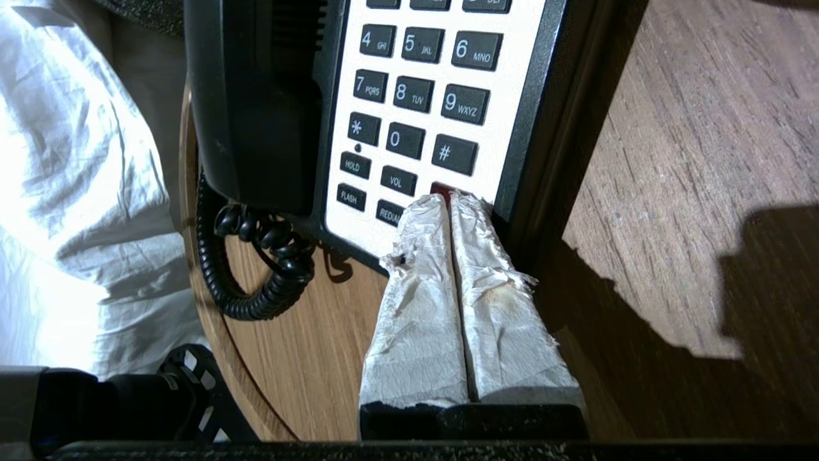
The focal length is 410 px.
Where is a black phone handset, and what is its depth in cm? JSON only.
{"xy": [254, 90], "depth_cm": 14.5}
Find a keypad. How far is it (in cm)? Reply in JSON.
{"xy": [413, 88], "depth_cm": 12.9}
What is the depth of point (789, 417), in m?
0.108
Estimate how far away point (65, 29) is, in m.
0.352
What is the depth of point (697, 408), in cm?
12.0
